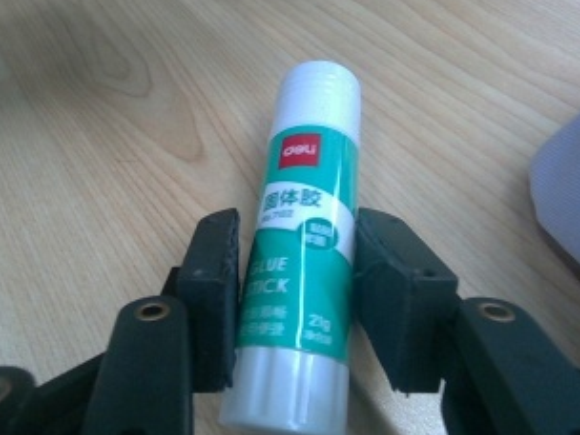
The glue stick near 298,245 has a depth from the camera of 8.3 cm.
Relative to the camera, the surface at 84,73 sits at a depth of 15.1 cm.
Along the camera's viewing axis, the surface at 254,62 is 15.7 cm out.
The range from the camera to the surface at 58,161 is 12.9 cm.
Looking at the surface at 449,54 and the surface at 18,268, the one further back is the surface at 449,54.
